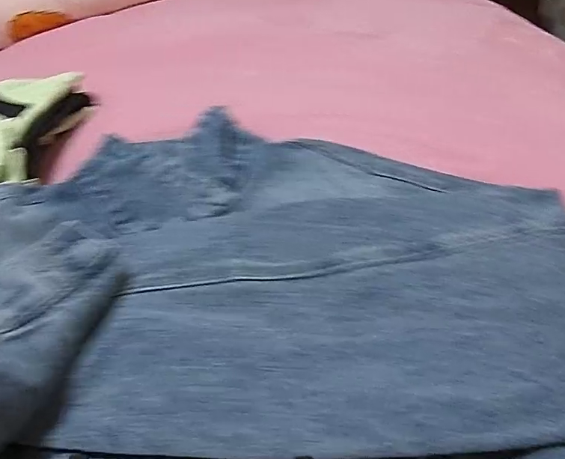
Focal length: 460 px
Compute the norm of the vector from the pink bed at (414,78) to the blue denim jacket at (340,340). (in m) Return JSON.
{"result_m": 0.394}
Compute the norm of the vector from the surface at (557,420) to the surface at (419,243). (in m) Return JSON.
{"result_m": 0.138}
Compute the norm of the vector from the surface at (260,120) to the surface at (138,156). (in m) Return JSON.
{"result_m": 0.130}
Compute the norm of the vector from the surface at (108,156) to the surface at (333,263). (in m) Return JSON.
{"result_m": 0.231}
